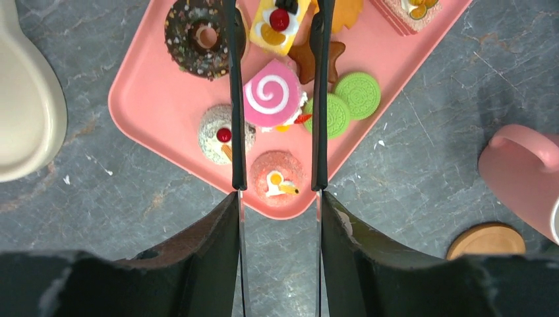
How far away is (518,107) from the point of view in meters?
0.281

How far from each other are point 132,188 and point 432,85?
1.067ft

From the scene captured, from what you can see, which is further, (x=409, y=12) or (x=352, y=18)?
(x=352, y=18)

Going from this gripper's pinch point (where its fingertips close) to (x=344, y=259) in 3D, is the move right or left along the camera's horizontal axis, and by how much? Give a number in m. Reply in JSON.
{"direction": "right", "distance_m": 0.019}

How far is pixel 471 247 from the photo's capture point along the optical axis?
0.330 metres

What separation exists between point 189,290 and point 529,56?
1.129ft

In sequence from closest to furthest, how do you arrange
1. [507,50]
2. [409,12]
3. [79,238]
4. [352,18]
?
[409,12] → [352,18] → [507,50] → [79,238]

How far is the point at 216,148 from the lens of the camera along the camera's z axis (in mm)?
255

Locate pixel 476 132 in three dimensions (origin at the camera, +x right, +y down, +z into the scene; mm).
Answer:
(197, -27, 289)

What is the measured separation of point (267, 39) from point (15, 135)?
267 mm

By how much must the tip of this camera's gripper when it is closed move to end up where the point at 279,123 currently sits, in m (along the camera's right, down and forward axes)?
(-0.002, -0.050, 0.097)

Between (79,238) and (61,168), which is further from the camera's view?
(79,238)

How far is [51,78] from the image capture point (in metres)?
0.260

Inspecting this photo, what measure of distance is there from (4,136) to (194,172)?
188 millimetres

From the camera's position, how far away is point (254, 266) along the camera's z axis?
0.345 metres

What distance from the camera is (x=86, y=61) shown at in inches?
10.25

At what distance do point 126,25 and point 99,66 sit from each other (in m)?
0.047

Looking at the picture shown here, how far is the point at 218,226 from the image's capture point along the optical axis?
0.313 feet

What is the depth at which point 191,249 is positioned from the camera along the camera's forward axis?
76 mm

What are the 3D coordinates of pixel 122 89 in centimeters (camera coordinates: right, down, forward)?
(-15.1, -6.5, 26.4)

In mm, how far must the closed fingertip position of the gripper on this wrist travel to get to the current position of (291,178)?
119

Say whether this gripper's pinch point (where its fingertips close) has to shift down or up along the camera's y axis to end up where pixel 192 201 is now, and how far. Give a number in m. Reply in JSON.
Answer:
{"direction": "down", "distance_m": 0.027}

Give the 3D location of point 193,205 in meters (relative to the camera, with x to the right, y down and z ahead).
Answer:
(-0.100, 0.051, 0.315)

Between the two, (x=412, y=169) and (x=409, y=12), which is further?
(x=412, y=169)

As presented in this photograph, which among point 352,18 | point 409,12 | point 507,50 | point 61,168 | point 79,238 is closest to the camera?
point 409,12

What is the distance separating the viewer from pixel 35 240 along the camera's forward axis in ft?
1.075

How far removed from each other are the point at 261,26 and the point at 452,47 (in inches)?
7.08
